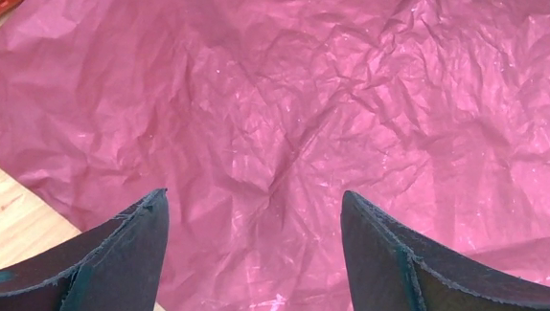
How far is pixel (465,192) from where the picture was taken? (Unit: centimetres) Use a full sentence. The camera sees pixel (465,192) at a depth of 35.2 centimetres.
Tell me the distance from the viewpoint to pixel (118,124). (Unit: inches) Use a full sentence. The distance from the camera to pixel (118,124) is 13.7 inches.
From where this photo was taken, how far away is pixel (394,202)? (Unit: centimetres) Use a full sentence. Pixel (394,202) appears at a camera distance of 34.9 centimetres.
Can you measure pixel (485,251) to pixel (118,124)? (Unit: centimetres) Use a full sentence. A string stretched from pixel (485,251) to pixel (118,124) would measure 32.2 centimetres.
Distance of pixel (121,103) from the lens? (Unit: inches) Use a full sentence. Looking through the camera, pixel (121,103) is about 13.8 inches away.
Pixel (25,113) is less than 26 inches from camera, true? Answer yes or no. Yes
